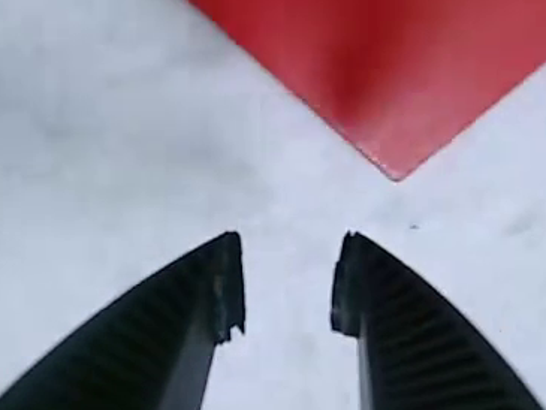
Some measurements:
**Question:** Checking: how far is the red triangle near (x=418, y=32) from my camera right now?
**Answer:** 0.128 m

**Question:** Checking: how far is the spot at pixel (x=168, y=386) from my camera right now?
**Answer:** 0.095 m

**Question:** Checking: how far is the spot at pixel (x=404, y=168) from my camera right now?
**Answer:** 0.145 m

